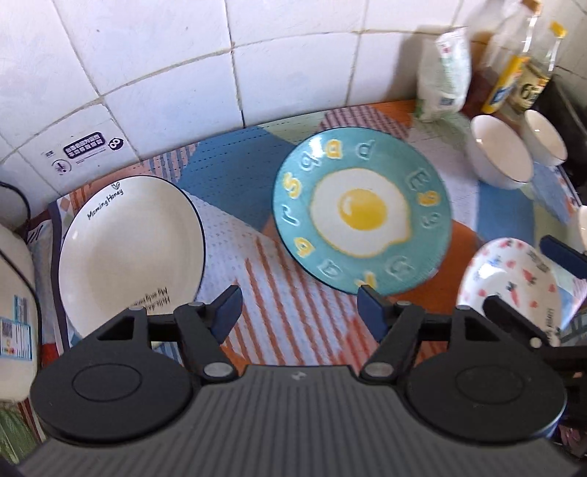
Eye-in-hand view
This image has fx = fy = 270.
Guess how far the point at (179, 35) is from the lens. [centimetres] approx. 19.9cm
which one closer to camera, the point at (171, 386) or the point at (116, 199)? the point at (171, 386)
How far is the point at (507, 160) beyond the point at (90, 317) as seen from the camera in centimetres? approx. 9.1cm
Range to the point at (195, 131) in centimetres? approx. 33.0cm
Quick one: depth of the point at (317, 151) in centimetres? approx. 29.4cm
